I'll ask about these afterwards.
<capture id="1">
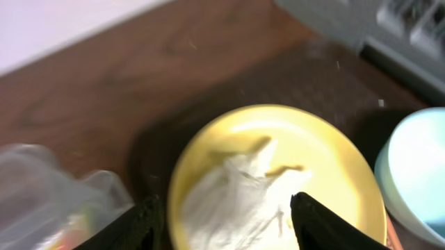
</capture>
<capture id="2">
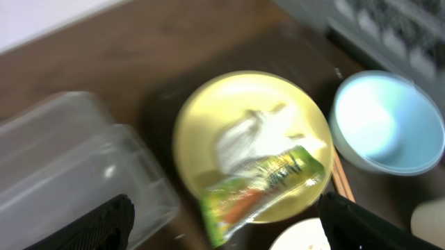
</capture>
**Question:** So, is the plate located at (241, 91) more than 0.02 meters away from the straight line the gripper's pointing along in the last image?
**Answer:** yep

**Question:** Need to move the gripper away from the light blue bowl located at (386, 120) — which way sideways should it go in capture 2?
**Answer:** left

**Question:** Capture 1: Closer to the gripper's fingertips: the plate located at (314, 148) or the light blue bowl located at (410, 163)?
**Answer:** the plate

